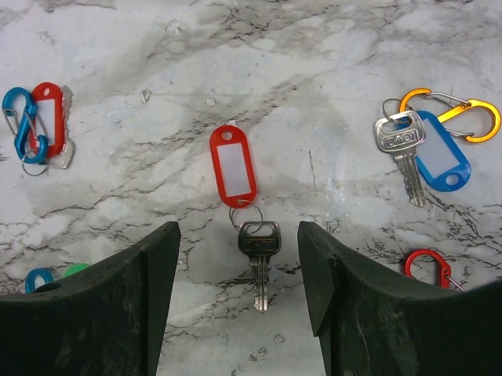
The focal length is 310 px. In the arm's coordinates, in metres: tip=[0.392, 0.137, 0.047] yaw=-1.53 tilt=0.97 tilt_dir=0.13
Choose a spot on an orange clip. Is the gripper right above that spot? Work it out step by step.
Orange clip: pixel (463, 108)
Spot straight below the gripper: (246, 225)
Offset right in the picture ≈ 0.119 m
Offset up in the picture ≈ 0.062 m
Picture right, in the arm's axes = (cos(yaw), sin(yaw)) = (cos(-1.53), sin(-1.53)) = (0.041, -0.999)
Picture up, in the arm's axes = (-sin(yaw), cos(yaw)) = (0.999, 0.041)
Move = offset right * picture right + offset up * picture up = 0.119 * (0.041, -0.999) + 0.062 * (0.999, 0.041) = (0.067, -0.116) m
New position = tip + move = (0.392, 0.137) + (0.067, -0.116) = (0.459, 0.021) m
Length of the move = sqrt(0.067^2 + (-0.116)^2) = 0.134 m
Lined up (within 0.02 m)? 0.134 >= 0.02, so no
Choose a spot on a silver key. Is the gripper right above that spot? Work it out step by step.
Silver key: pixel (257, 252)
Spot straight below the gripper: (246, 225)
Offset right in the picture ≈ 0.006 m
Offset up in the picture ≈ -0.015 m
Picture right, in the arm's axes = (cos(yaw), sin(yaw)) = (cos(-1.53), sin(-1.53)) = (0.041, -0.999)
Picture up, in the arm's axes = (-sin(yaw), cos(yaw)) = (0.999, 0.041)
Move = offset right * picture right + offset up * picture up = 0.006 * (0.041, -0.999) + (-0.015) * (0.999, 0.041) = (-0.015, -0.007) m
New position = tip + move = (0.392, 0.137) + (-0.015, -0.007) = (0.377, 0.130) m
Length of the move = sqrt((-0.015)^2 + (-0.007)^2) = 0.017 m
Lined up (within 0.02 m)? 0.017 < 0.02, so yes
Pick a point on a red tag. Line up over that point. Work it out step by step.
Red tag: pixel (233, 164)
Spot straight below the gripper: (246, 225)
Offset right in the picture ≈ -0.007 m
Offset up in the picture ≈ 0.035 m
Picture right, in the arm's axes = (cos(yaw), sin(yaw)) = (cos(-1.53), sin(-1.53)) = (0.041, -0.999)
Picture up, in the arm's axes = (-sin(yaw), cos(yaw)) = (0.999, 0.041)
Move = offset right * picture right + offset up * picture up = -0.007 * (0.041, -0.999) + 0.035 * (0.999, 0.041) = (0.035, 0.008) m
New position = tip + move = (0.392, 0.137) + (0.035, 0.008) = (0.427, 0.145) m
Length of the move = sqrt(0.035^2 + 0.008^2) = 0.036 m
Lined up to begin with (within 0.02 m)? 0.036 >= 0.02, so no
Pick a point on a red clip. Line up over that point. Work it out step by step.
Red clip: pixel (427, 266)
Spot straight below the gripper: (246, 225)
Offset right in the picture ≈ 0.100 m
Offset up in the picture ≈ -0.023 m
Picture right, in the arm's axes = (cos(yaw), sin(yaw)) = (cos(-1.53), sin(-1.53)) = (0.041, -0.999)
Picture up, in the arm's axes = (-sin(yaw), cos(yaw)) = (0.999, 0.041)
Move = offset right * picture right + offset up * picture up = 0.100 * (0.041, -0.999) + (-0.023) * (0.999, 0.041) = (-0.019, -0.101) m
New position = tip + move = (0.392, 0.137) + (-0.019, -0.101) = (0.373, 0.036) m
Length of the move = sqrt((-0.019)^2 + (-0.101)^2) = 0.103 m
Lined up to begin with (within 0.02 m)? 0.103 >= 0.02, so no
